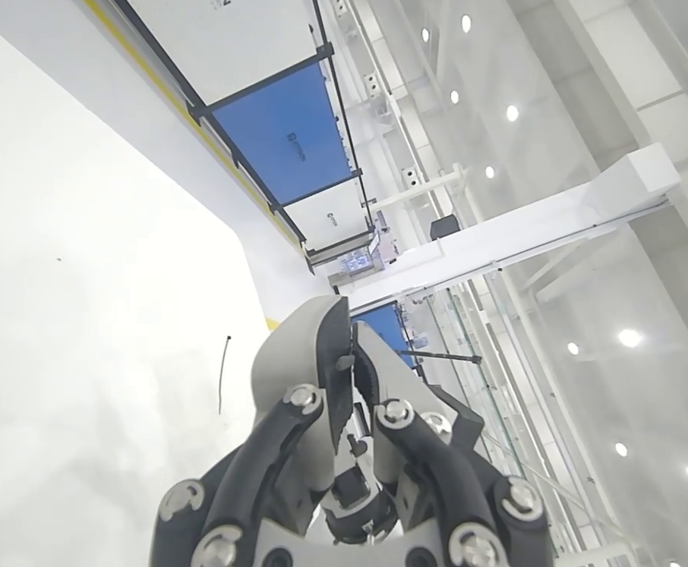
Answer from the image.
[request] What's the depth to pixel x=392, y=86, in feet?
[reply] Roughly 15.5ft
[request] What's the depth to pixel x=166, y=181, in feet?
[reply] Roughly 1.6ft
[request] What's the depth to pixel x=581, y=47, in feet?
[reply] Roughly 9.8ft
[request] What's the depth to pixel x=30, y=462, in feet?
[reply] Roughly 0.7ft
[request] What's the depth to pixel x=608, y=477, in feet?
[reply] Roughly 12.2ft
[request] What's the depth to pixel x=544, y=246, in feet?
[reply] Roughly 10.0ft
